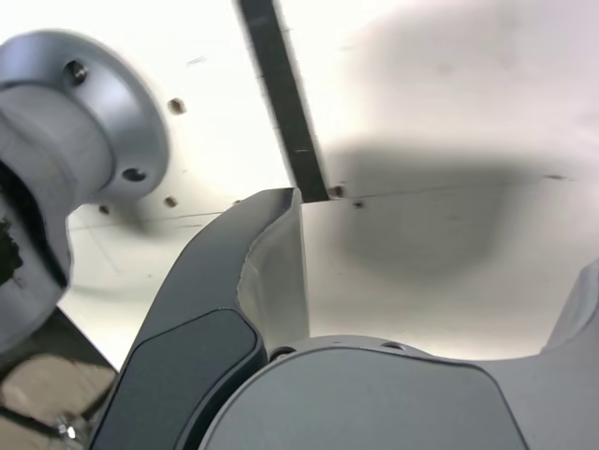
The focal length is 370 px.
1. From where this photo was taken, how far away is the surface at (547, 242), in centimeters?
20.7
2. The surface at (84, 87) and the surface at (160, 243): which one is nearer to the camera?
surface at (84, 87)
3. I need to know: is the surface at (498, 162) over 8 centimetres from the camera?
yep
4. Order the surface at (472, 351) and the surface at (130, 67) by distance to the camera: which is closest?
surface at (130, 67)
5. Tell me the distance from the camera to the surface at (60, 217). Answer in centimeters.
17.4
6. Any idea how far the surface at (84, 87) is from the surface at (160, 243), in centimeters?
12.3
